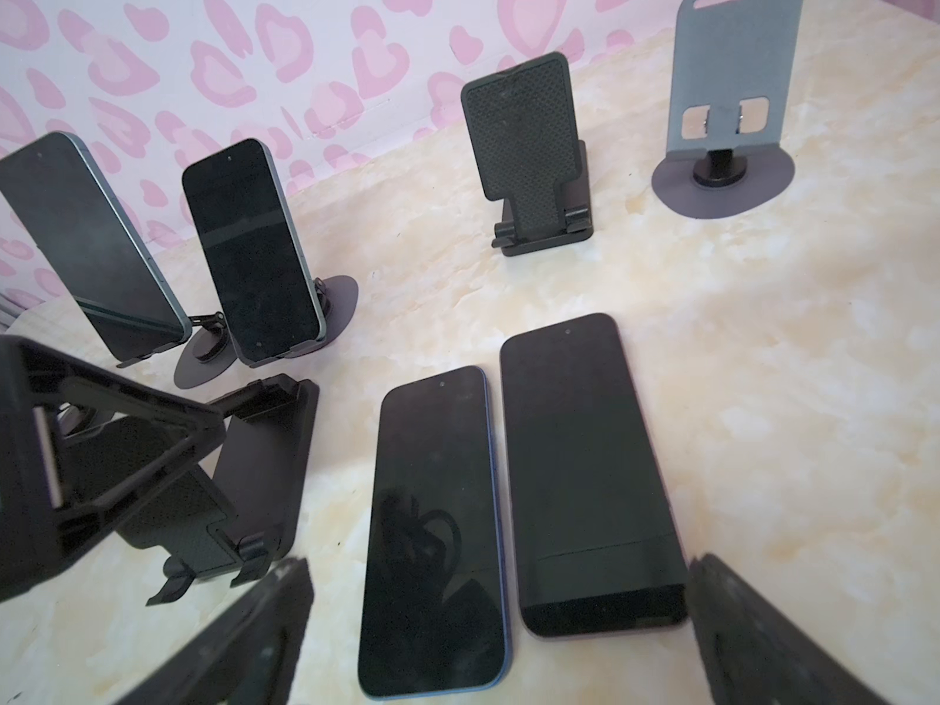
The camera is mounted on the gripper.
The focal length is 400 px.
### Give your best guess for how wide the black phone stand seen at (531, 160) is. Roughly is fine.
71 millimetres

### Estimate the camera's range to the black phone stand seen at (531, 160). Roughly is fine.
263 millimetres

